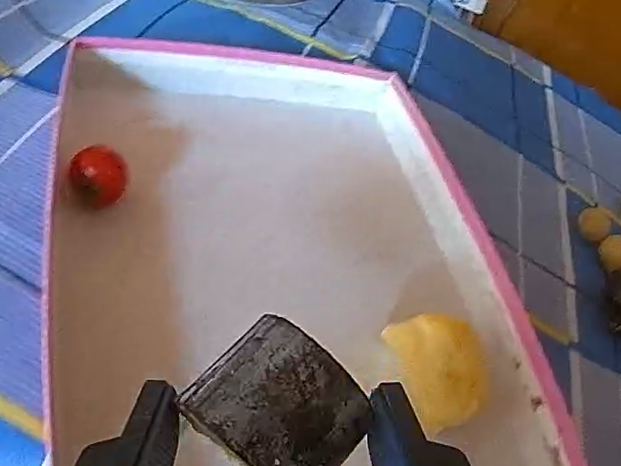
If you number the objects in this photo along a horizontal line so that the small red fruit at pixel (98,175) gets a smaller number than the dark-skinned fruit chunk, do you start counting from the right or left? left
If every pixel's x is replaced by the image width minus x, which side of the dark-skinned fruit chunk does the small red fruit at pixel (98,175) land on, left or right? right
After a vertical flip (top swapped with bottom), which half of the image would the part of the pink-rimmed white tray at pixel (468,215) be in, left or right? right
